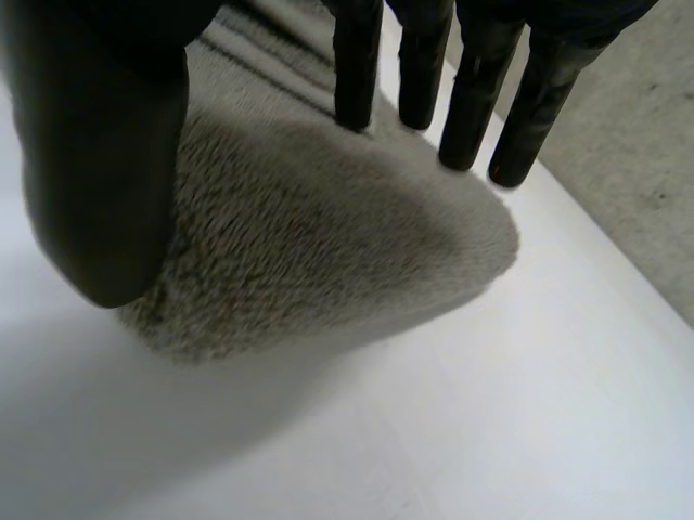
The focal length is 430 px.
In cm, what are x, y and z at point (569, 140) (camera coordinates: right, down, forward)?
(31.4, -16.1, 58.9)

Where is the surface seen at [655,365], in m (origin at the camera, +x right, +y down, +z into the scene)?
(0.292, 0.102, 0.395)

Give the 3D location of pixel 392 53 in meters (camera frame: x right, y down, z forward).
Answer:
(0.064, -0.266, 0.556)

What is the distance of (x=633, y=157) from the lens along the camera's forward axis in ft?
1.781

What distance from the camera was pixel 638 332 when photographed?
0.422 meters

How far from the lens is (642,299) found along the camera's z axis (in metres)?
0.491

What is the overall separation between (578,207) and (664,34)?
8.71 inches

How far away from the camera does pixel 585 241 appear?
0.504 metres

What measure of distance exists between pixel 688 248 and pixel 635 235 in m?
0.056

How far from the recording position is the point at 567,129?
1.931 ft

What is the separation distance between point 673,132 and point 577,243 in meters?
0.193

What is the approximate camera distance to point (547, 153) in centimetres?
60.8

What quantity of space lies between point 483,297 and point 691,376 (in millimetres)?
283

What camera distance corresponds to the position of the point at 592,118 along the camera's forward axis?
566 mm

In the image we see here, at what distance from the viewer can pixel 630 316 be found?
435 mm

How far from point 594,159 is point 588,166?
0.036 ft

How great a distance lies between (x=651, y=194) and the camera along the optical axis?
1.760 feet
